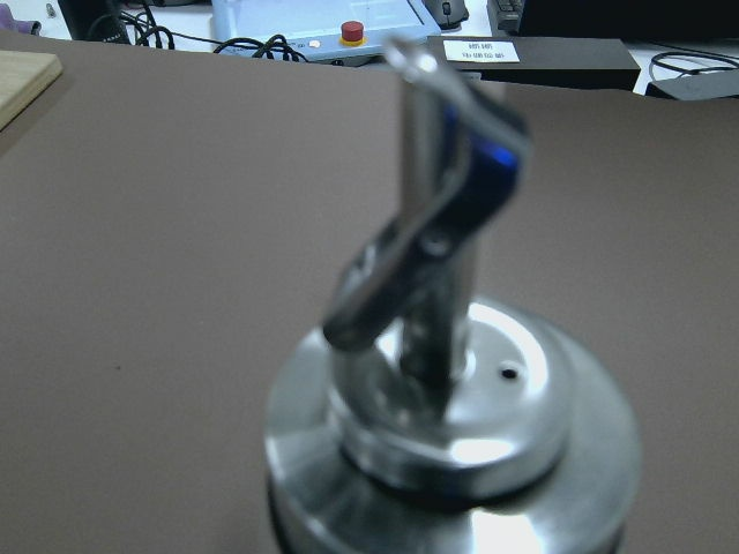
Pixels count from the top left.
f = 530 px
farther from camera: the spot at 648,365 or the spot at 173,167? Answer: spot at 173,167
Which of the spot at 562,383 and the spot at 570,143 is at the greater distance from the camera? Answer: spot at 570,143
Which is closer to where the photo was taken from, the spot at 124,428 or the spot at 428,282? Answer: spot at 428,282
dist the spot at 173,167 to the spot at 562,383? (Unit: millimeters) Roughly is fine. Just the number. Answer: 334
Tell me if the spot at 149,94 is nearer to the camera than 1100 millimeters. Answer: Yes
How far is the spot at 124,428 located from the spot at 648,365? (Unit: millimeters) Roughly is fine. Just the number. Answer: 271
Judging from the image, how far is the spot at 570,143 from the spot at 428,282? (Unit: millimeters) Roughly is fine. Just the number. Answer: 348
